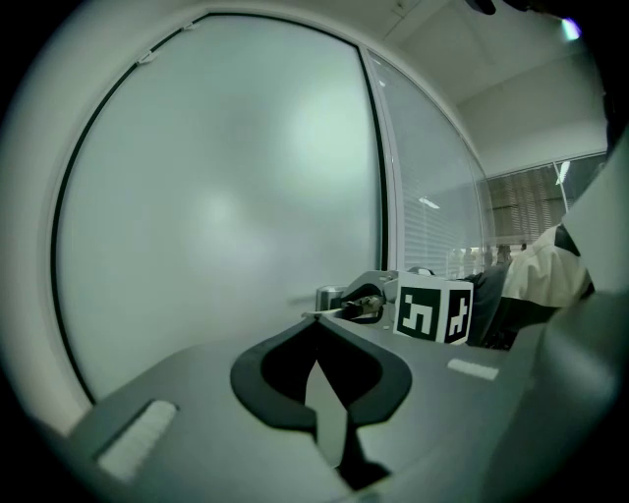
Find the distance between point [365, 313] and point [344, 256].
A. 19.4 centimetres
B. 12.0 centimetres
B
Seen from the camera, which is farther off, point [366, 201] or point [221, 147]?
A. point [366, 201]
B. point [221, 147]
A
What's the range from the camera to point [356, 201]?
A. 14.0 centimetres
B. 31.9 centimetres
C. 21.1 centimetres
B
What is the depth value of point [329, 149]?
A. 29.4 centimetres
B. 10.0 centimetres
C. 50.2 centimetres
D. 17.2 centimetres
A
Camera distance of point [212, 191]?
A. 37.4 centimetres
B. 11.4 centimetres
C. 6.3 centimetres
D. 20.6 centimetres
D
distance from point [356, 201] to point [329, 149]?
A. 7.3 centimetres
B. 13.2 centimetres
B
